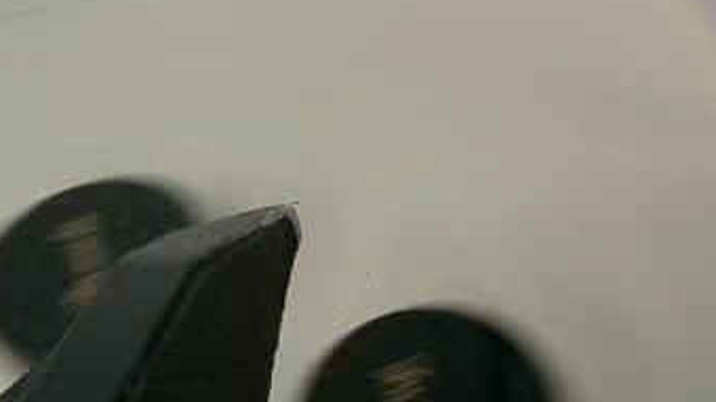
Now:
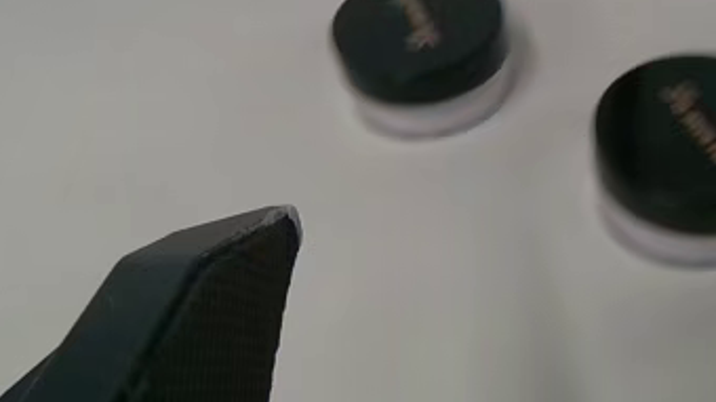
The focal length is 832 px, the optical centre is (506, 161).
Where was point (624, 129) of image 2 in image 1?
out of view
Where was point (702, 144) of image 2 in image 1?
out of view
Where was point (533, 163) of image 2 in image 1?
out of view
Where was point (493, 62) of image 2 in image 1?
hidden
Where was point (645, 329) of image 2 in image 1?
out of view
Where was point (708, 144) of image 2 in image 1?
out of view
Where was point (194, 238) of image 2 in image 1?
on the gripper
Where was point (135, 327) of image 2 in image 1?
on the gripper
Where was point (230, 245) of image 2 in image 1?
on the gripper
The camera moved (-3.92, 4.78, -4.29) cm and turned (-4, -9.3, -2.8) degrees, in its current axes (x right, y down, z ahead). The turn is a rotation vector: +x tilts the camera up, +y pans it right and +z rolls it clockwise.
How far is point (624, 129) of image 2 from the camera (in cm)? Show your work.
In image 1: out of view, so can't triangulate
Depth ≈ 20.7 cm
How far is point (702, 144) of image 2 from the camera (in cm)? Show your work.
In image 1: out of view, so can't triangulate
Depth ≈ 20.1 cm
